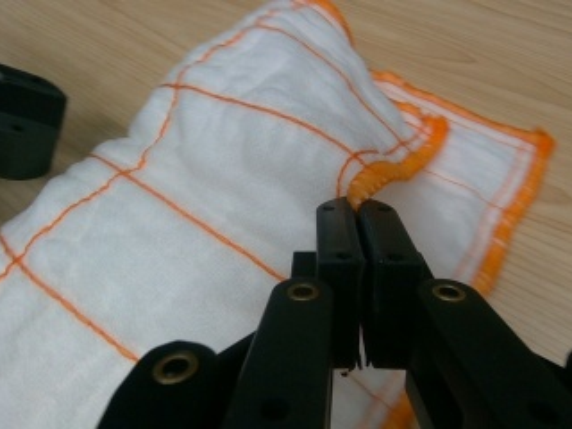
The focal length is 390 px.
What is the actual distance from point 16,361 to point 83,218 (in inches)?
1.76

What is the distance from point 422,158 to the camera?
0.553 feet

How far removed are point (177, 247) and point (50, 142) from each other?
0.072 m

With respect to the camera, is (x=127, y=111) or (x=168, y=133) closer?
(x=168, y=133)

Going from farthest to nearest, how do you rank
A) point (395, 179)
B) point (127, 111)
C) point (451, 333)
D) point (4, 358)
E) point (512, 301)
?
point (127, 111), point (395, 179), point (512, 301), point (4, 358), point (451, 333)

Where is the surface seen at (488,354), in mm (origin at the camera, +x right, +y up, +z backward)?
(29, -20, -54)

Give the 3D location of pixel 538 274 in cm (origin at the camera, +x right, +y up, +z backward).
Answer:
(9.4, -2.2, -13.8)

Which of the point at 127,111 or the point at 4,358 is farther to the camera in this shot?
the point at 127,111

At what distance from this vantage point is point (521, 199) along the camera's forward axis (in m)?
0.154

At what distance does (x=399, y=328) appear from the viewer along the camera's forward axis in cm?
7.5

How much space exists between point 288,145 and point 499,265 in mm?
92

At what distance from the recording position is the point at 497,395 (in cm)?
4.7

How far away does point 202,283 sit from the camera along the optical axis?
108 millimetres

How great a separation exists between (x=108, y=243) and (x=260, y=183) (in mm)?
50

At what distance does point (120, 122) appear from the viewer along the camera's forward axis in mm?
207

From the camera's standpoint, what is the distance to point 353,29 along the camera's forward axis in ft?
0.739

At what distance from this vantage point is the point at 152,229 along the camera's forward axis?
4.84 inches

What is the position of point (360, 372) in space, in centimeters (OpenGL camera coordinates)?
(2.0, -4.2, -10.3)

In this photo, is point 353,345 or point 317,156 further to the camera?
point 317,156

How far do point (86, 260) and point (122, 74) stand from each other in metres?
0.146

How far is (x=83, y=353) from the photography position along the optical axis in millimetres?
105

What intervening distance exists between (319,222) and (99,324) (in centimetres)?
6.6

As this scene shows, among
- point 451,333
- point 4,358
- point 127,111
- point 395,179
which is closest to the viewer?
point 451,333
